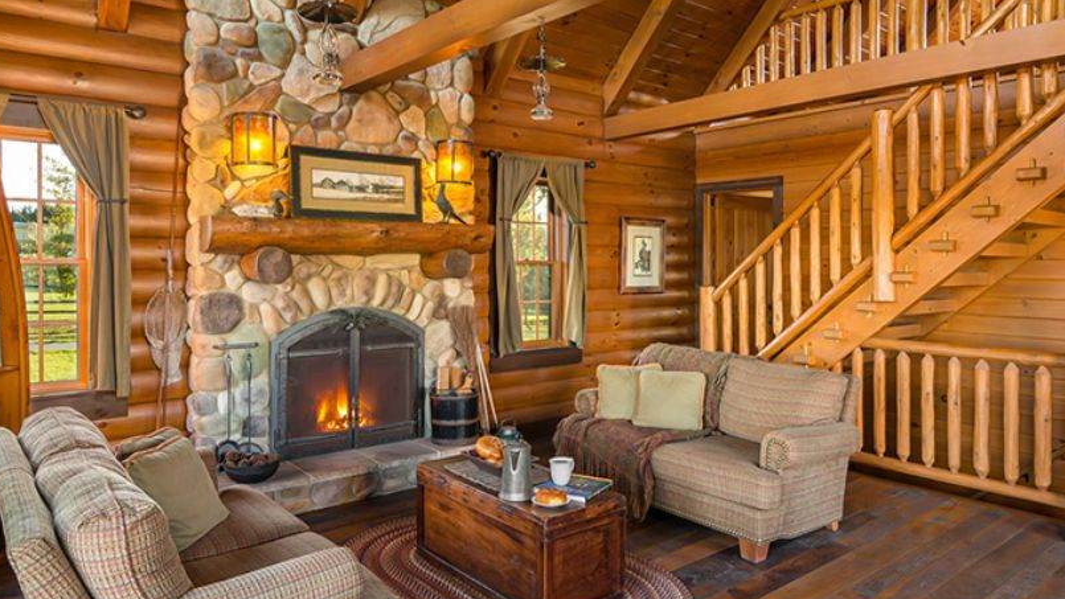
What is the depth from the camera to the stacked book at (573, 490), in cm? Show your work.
Edges: (532, 487), (613, 486)
Physical size parallel to the image plane: about 36.5 cm
Size in pixels = sqrt((613 - 532)^2 + (487 - 486)^2) = 81 px
Focal length: about 740 px
Distance from the camera = focal length * physical size / size in pixels = 740 * 36.5 / 81 = 333.5 cm
